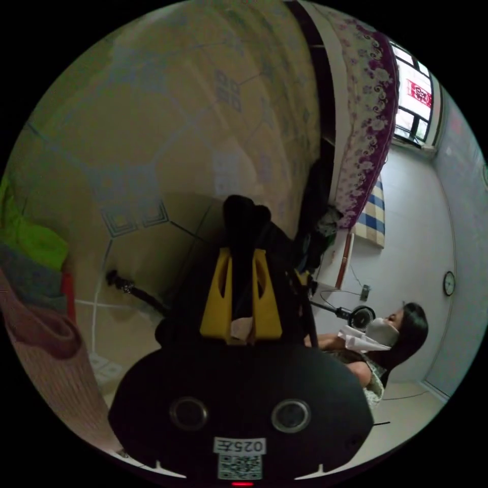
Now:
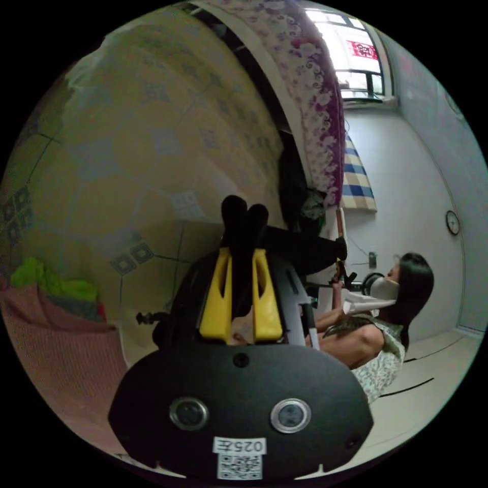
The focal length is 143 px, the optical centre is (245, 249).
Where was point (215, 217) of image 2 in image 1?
hidden
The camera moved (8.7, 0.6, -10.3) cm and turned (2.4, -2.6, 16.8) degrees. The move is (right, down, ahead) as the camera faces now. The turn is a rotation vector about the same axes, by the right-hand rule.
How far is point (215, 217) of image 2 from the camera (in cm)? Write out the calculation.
Match in image 1: hidden, so can't triangulate
Depth by eye: about 48.6 cm
